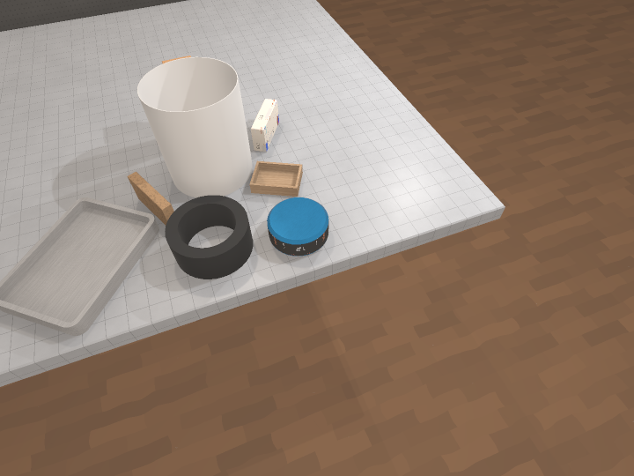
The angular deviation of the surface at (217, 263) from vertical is 0 degrees.
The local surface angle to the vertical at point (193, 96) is 0 degrees.
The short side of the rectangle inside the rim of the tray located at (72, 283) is 12 centimeters.
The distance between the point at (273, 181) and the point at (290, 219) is 12 centimeters.
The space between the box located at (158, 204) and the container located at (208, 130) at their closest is 4 centimeters.
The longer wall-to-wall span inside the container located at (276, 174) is 7 centimeters.
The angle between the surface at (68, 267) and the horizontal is 0 degrees.
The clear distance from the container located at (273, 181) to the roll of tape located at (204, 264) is 6 centimeters.
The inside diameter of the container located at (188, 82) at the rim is 13 centimeters.
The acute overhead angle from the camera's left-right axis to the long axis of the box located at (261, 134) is 79 degrees.
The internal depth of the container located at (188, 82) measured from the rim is 15 centimeters.
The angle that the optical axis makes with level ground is 52 degrees.
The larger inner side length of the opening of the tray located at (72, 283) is 17 centimeters.
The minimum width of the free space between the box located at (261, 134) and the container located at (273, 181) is 4 centimeters.
